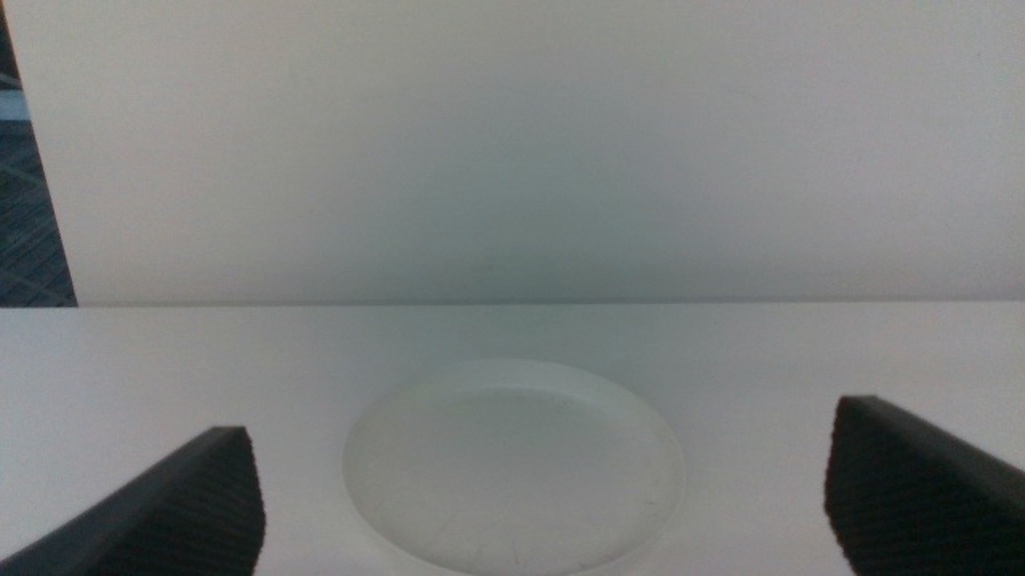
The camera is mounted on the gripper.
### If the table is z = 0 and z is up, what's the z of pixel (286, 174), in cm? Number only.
9.1

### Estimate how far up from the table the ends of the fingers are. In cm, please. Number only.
18.9

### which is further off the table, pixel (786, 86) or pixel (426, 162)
pixel (786, 86)

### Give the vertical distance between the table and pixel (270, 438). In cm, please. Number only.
0.0

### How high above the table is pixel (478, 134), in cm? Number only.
12.6

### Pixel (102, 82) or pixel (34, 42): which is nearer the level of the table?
pixel (102, 82)

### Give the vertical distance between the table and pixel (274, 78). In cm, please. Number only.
16.7

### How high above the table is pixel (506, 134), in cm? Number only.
12.7

